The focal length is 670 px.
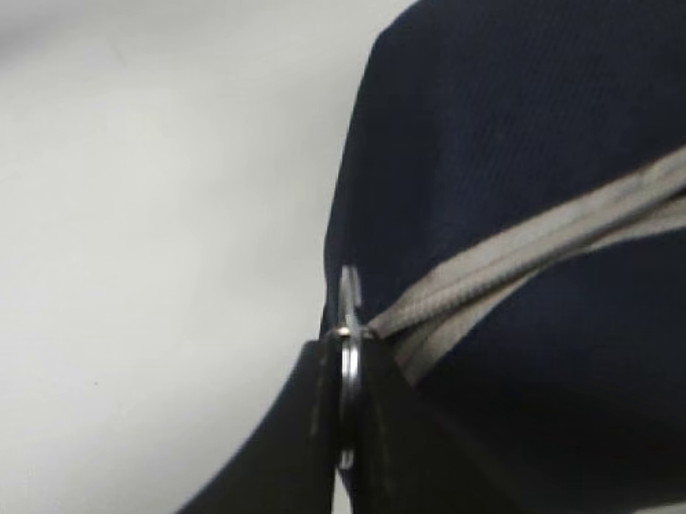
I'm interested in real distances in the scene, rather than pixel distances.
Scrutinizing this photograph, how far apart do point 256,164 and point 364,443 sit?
13.03 inches

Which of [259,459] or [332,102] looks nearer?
[259,459]

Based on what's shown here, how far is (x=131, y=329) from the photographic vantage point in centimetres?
36.2

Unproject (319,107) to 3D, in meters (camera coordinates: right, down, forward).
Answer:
(-0.015, -0.094, 0.422)

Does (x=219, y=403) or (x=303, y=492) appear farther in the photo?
(x=219, y=403)

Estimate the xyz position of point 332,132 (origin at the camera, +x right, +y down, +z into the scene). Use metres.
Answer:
(-0.007, -0.076, 0.411)

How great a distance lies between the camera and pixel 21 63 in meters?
0.469

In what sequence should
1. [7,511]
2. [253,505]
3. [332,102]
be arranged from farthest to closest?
[332,102] → [7,511] → [253,505]

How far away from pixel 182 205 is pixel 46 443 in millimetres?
145

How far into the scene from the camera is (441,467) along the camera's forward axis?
0.257 ft

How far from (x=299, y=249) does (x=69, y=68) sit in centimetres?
22.3

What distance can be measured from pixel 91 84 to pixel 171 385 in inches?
8.87

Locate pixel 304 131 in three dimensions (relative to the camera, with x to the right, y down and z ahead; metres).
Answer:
(-0.024, -0.078, 0.414)

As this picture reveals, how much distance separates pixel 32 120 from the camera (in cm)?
44.2

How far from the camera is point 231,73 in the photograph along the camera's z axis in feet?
1.460

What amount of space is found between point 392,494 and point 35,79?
465mm

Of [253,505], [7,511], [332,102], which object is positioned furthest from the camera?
[332,102]

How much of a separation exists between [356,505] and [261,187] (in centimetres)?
31.0

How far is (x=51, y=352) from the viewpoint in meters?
0.360

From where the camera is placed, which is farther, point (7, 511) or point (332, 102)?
point (332, 102)

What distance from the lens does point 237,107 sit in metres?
0.430

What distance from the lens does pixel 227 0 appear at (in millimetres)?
479

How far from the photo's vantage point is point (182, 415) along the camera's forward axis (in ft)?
1.102
